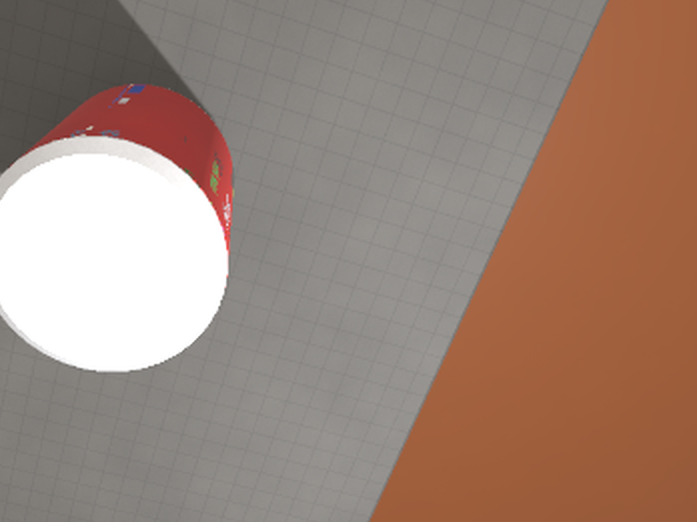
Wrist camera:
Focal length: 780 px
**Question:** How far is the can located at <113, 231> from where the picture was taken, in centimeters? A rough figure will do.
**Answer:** About 22 cm from the camera.

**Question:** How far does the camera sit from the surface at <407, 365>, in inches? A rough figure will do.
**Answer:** Looks like 15 in.

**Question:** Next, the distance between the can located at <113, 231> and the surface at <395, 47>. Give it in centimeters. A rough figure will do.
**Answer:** Estimated: 15 cm.

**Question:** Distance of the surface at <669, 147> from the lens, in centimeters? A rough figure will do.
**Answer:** It's roughly 110 cm from the lens.

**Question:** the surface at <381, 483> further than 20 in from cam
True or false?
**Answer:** False

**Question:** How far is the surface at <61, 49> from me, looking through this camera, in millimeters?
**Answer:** Close to 305 mm.

